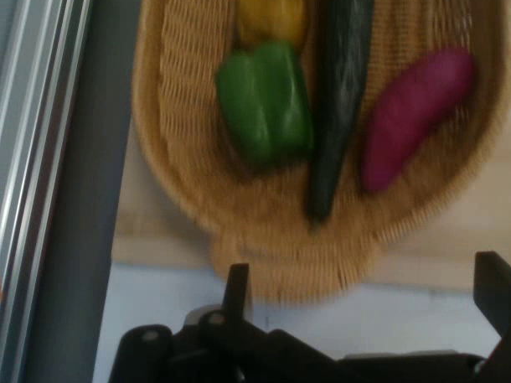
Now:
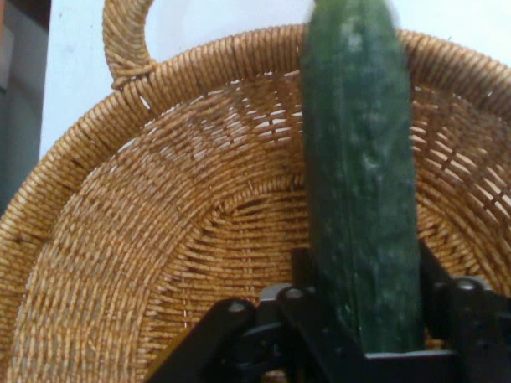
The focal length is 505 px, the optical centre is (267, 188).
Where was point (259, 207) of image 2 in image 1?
out of view
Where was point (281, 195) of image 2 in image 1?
out of view
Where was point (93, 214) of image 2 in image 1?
out of view
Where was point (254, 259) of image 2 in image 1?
out of view
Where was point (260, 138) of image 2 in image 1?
out of view
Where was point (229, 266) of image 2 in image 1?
out of view
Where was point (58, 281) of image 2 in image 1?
out of view
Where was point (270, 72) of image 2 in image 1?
out of view
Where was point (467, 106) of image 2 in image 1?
out of view
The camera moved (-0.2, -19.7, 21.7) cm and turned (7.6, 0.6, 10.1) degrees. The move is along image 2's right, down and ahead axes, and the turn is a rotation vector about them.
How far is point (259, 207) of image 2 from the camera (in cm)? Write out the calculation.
Match in image 1: out of view, so can't triangulate
Depth by eye ≈ 25.3 cm
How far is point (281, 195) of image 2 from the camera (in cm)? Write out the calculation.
Match in image 1: out of view, so can't triangulate
Depth by eye ≈ 25.2 cm
